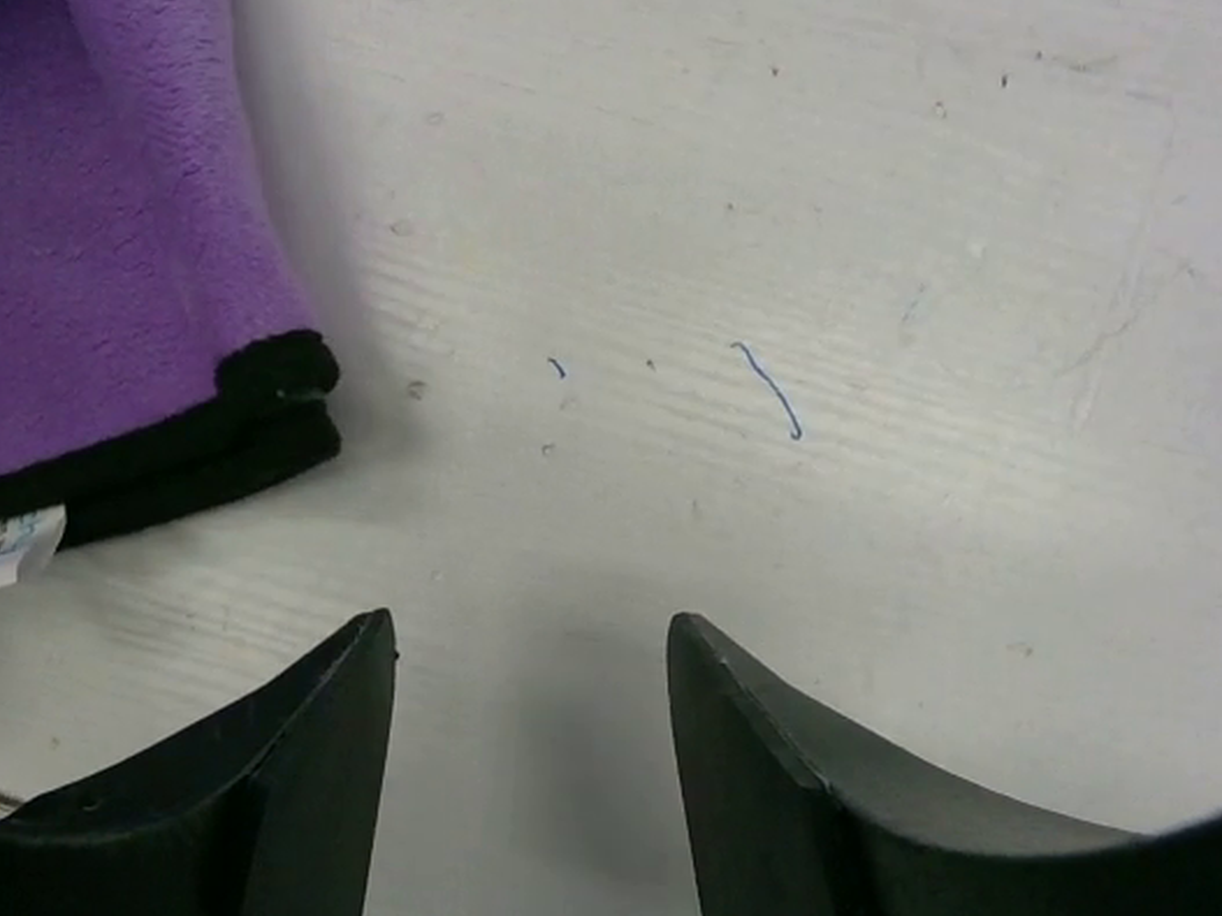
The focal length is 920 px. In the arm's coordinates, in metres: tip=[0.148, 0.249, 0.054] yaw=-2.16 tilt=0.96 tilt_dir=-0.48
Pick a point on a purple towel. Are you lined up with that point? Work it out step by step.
Purple towel: at (47, 307)
Going straight down, the gripper lands at: (565, 629)
Gap right in the image: about -0.106 m
Gap up in the image: about 0.067 m
Image right, in the arm's axes = (cos(yaw), sin(yaw)) = (cos(-2.16), sin(-2.16)) = (-0.556, -0.831)
Image up, in the arm's axes = (-sin(yaw), cos(yaw)) = (0.831, -0.556)
Move = gap right * image right + gap up * image up = -0.106 * (-0.556, -0.831) + 0.067 * (0.831, -0.556) = (0.115, 0.051) m
Goal = tip + move = (0.148, 0.249) + (0.115, 0.051) = (0.263, 0.300) m
Length of the move = sqrt(0.115^2 + 0.051^2) = 0.126 m
Lined up (within 0.02 m)? 0.126 >= 0.02, so no
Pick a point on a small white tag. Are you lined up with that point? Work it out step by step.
Small white tag: at (17, 548)
Going straight down, the gripper lands at: (565, 629)
Gap right in the image: about -0.106 m
Gap up in the image: about 0.016 m
Image right, in the arm's axes = (cos(yaw), sin(yaw)) = (cos(-2.16), sin(-2.16)) = (-0.556, -0.831)
Image up, in the arm's axes = (-sin(yaw), cos(yaw)) = (0.831, -0.556)
Move = gap right * image right + gap up * image up = -0.106 * (-0.556, -0.831) + 0.016 * (0.831, -0.556) = (0.072, 0.079) m
Goal = tip + move = (0.148, 0.249) + (0.072, 0.079) = (0.220, 0.328) m
Length of the move = sqrt(0.072^2 + 0.079^2) = 0.107 m
Lined up (within 0.02 m)? 0.107 >= 0.02, so no
